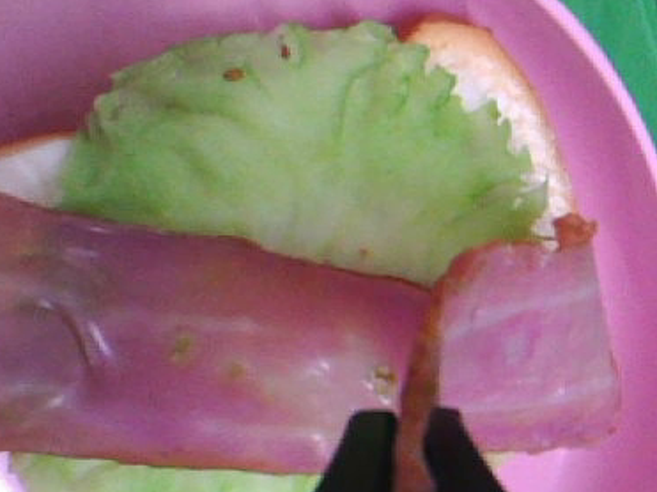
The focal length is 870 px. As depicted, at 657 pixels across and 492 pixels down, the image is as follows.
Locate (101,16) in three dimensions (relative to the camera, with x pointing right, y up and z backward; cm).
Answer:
(-4.3, 4.4, -17.2)

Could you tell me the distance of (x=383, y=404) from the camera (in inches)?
7.12

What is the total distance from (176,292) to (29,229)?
0.027 meters

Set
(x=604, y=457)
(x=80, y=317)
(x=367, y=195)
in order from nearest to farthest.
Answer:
(x=80, y=317)
(x=367, y=195)
(x=604, y=457)

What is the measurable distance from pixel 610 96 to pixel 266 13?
0.078 m

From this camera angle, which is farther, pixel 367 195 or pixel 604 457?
pixel 604 457

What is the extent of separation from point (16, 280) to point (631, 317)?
5.64 inches

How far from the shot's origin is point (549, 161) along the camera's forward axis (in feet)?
0.643

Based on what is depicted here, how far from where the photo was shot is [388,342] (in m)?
0.178

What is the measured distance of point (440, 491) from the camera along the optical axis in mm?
93

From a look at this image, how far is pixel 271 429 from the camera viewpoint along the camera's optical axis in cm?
17.5

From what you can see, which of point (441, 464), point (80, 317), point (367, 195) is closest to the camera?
point (441, 464)

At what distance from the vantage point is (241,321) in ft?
0.558

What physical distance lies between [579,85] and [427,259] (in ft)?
0.177

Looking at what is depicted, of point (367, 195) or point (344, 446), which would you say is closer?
point (344, 446)

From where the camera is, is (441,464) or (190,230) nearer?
(441,464)

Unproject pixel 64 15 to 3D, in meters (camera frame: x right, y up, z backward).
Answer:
(-0.049, 0.043, -0.169)

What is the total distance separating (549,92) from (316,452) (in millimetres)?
96

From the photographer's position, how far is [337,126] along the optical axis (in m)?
0.175

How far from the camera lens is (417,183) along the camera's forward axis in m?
0.183

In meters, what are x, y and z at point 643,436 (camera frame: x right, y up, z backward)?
(0.079, -0.048, -0.215)

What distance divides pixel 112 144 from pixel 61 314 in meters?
0.031

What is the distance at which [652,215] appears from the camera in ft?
0.670
